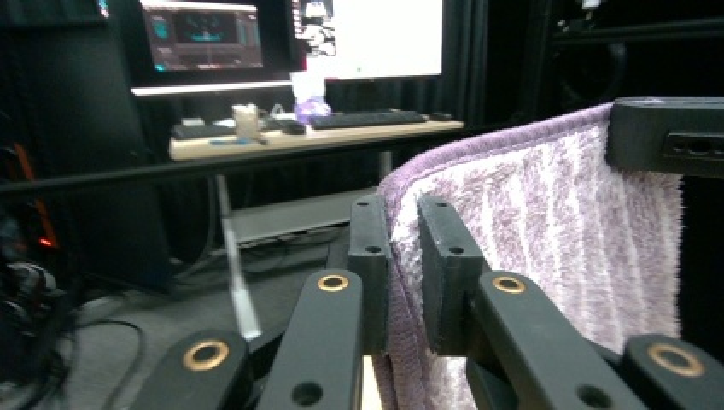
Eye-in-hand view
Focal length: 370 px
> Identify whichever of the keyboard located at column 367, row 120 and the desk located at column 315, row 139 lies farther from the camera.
the keyboard
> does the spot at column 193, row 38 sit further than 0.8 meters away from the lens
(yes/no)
yes
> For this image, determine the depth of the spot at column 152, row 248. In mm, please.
1390 millimeters
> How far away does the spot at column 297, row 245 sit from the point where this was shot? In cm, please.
210.3 centimeters
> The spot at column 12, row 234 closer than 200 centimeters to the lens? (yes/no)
yes
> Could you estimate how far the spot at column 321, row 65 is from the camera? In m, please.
1.507 meters
